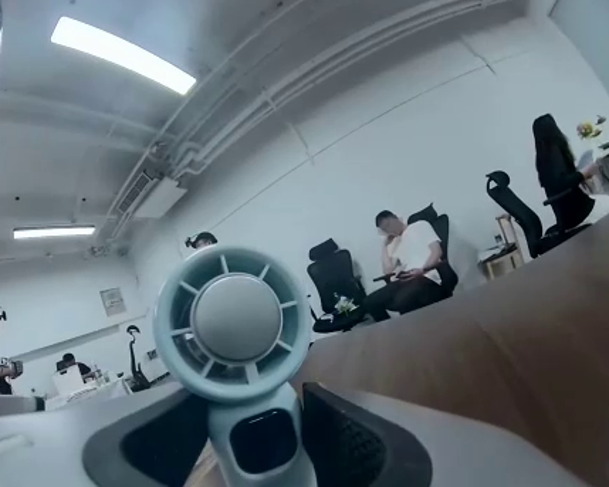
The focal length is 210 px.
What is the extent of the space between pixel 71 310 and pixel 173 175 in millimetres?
3142

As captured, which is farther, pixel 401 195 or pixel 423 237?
pixel 401 195

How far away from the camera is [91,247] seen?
295.2 cm

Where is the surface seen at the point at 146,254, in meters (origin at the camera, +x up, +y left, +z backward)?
(-0.149, 3.219, -3.691)

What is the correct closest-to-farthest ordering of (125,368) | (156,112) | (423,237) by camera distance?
(423,237)
(156,112)
(125,368)

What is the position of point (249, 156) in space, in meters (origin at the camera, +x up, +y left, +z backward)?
(1.201, 0.717, -2.828)

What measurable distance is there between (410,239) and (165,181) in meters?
2.965

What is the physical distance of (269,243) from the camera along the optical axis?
273.6 centimetres

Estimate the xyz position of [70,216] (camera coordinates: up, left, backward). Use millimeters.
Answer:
(615, 3709, -2259)

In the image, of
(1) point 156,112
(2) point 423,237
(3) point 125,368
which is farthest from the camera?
(3) point 125,368

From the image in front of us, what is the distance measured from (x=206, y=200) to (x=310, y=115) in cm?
190.5

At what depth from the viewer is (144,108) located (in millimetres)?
2007

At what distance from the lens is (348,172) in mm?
2399

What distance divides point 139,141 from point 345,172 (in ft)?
8.750

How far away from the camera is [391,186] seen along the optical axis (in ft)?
7.376

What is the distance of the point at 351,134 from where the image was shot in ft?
7.810

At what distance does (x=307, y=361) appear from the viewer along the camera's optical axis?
471mm

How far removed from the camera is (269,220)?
2.737 meters

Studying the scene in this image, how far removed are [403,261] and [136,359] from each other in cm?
482.0

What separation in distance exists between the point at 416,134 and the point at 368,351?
2.445 meters

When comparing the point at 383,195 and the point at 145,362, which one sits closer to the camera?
the point at 383,195

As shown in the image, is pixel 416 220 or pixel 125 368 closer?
pixel 416 220

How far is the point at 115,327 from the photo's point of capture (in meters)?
2.970
